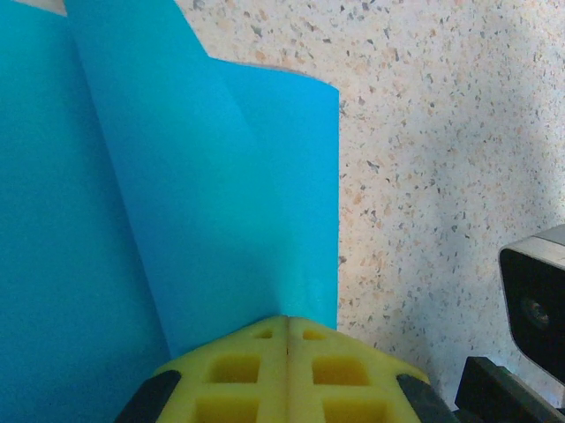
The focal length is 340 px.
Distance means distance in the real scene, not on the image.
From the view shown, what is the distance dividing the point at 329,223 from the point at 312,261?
13mm

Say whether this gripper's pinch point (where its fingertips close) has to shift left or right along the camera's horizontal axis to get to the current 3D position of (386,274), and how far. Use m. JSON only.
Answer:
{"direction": "right", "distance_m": 0.037}

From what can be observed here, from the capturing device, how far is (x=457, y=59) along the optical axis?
0.496 feet

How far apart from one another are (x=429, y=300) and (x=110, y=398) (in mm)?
121

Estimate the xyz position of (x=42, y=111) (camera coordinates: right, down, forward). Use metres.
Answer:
(-0.045, -0.019, 0.064)

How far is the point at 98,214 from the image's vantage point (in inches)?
2.73

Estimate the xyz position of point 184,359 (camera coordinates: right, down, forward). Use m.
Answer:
(-0.020, 0.030, 0.069)

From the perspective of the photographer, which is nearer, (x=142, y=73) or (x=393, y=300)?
(x=142, y=73)

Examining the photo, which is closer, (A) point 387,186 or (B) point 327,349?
(B) point 327,349

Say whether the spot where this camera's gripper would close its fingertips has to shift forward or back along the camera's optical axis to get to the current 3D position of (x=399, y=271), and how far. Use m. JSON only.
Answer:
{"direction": "forward", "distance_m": 0.038}

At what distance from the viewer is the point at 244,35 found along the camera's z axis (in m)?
0.09

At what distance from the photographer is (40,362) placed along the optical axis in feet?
0.22

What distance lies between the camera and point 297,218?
98 millimetres

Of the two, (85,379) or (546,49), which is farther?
(546,49)

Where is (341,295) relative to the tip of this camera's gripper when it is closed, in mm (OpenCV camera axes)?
(18, -6, 20)

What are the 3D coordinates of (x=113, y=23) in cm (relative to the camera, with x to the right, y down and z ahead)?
(-3.3, -3.6, 6.6)

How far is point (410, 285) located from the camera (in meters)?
0.14

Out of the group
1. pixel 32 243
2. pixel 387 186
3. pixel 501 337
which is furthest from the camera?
pixel 501 337

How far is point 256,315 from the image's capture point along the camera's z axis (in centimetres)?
8.6

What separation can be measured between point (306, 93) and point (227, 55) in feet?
0.08

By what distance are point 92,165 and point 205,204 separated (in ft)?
0.08

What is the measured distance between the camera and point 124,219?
0.237ft

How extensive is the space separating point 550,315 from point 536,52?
17.5 centimetres

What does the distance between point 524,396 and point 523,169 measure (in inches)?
4.90

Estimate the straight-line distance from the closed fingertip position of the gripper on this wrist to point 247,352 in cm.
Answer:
2.4

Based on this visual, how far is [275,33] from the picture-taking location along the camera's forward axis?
3.80 inches

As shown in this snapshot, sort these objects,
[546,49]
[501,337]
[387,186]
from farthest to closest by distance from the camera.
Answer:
[546,49] > [501,337] > [387,186]
